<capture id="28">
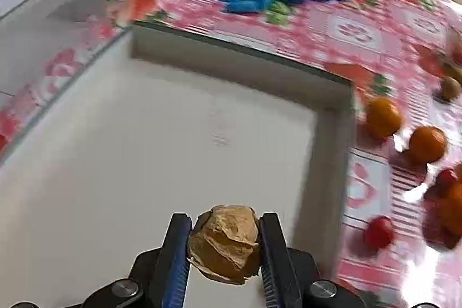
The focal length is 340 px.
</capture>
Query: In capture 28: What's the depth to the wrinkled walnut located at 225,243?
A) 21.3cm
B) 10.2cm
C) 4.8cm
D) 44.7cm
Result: B
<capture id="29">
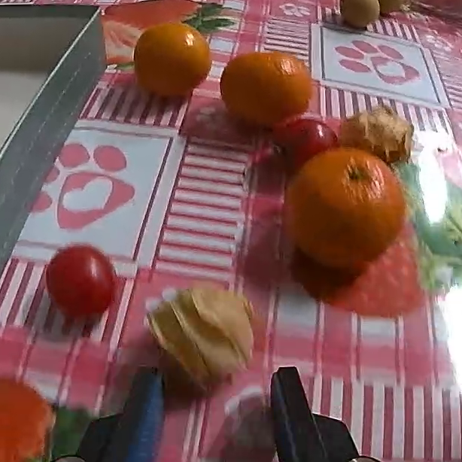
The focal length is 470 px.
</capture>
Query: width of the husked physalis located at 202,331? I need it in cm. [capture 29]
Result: 2.6cm.
